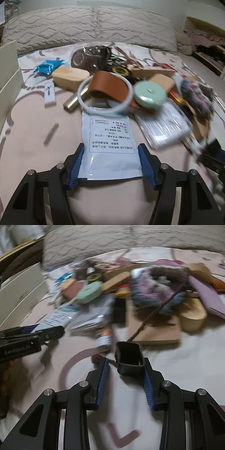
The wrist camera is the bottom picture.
Q1. What's the small black box at pixel [129, 362]'s width? Reply in plain English.
A1. Approximately 25 mm.

